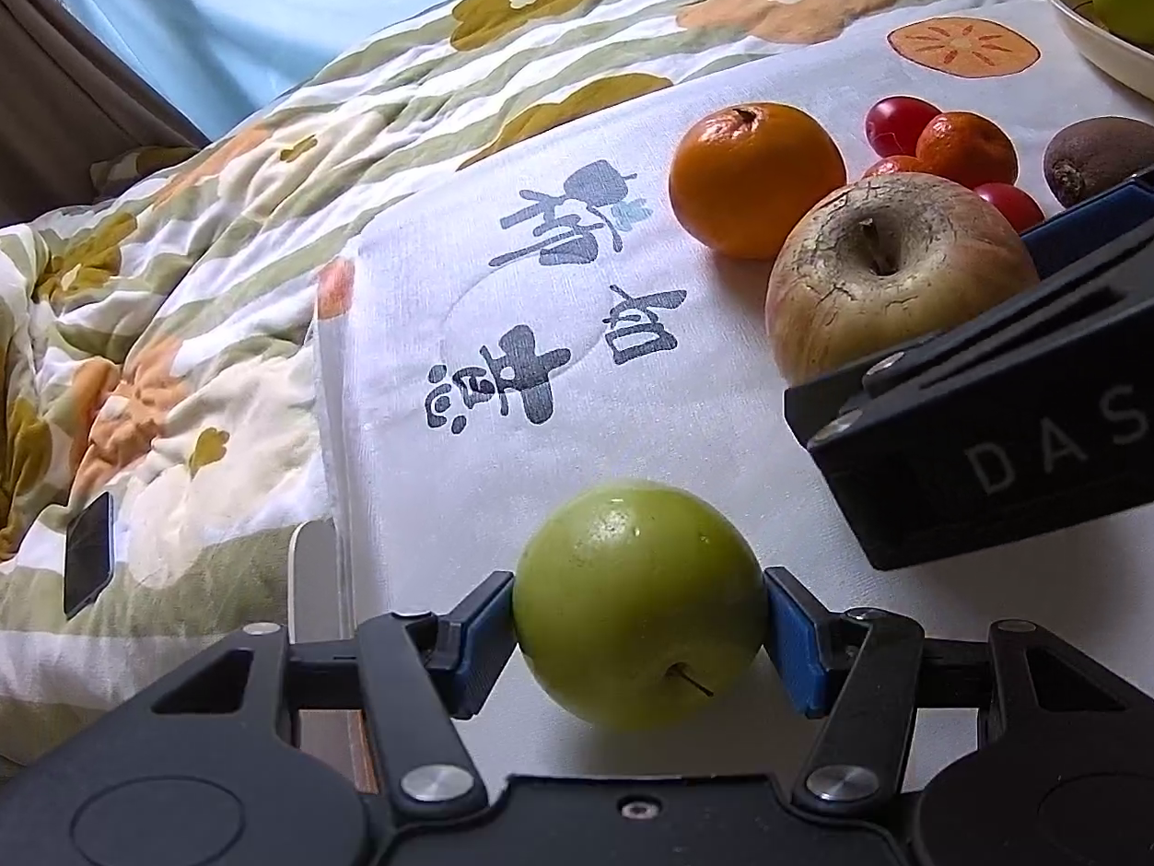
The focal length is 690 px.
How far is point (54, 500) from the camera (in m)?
0.575
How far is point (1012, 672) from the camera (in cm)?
8.0
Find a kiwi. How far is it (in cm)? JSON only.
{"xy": [1104, 150], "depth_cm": 18.6}
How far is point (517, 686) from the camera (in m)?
0.169
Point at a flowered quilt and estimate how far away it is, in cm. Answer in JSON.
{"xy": [127, 345], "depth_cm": 73.4}
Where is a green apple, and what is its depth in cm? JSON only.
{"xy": [639, 590], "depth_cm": 12.0}
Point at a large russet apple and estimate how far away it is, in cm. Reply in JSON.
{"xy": [894, 258], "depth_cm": 14.9}
